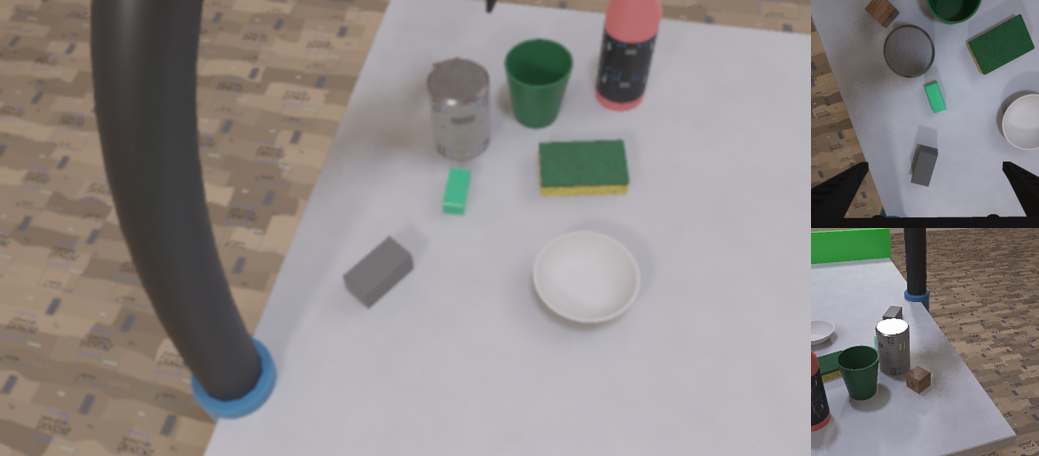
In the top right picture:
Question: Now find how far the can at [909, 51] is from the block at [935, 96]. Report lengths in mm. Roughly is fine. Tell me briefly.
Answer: Approximately 124 mm.

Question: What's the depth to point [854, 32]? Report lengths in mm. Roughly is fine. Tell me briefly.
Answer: Approximately 416 mm.

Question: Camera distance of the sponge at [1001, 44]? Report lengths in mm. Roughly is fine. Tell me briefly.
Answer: It's roughly 382 mm from the lens.

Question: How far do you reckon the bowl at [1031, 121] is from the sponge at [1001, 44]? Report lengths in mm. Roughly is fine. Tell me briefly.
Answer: Looks like 170 mm.

